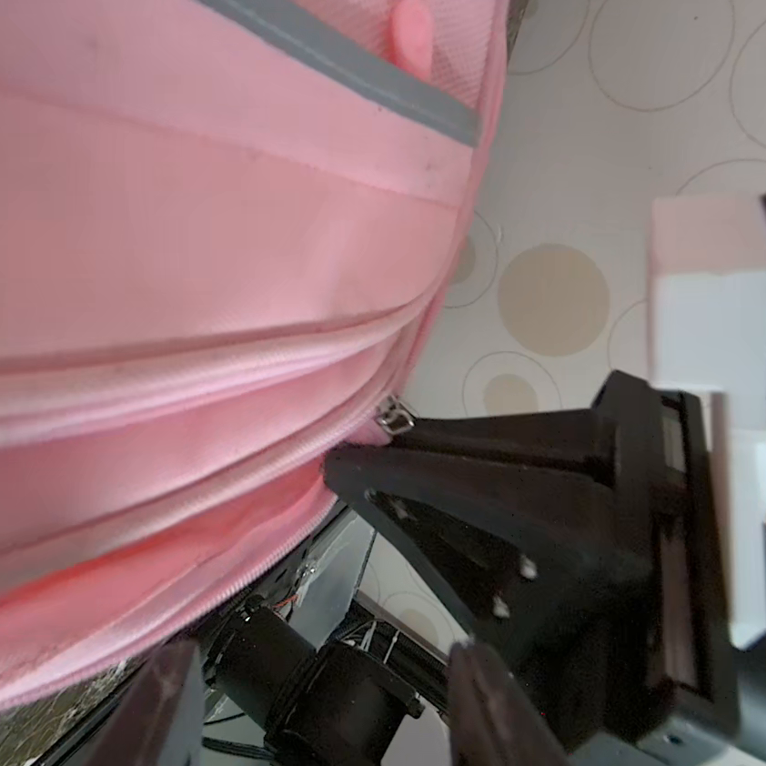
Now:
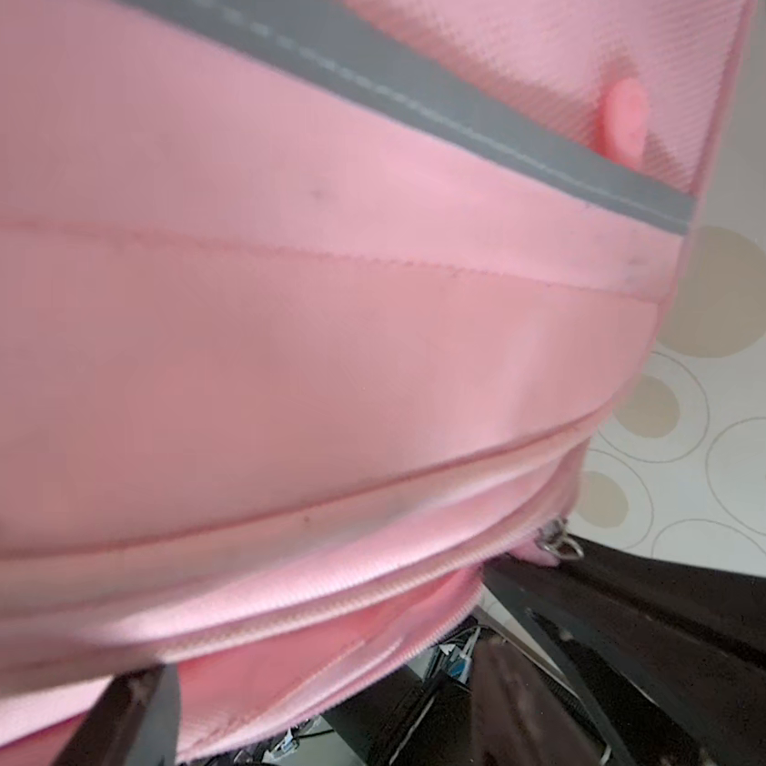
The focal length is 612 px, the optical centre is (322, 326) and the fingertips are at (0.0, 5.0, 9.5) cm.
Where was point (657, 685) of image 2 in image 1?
[479, 505]
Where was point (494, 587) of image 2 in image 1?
[334, 477]
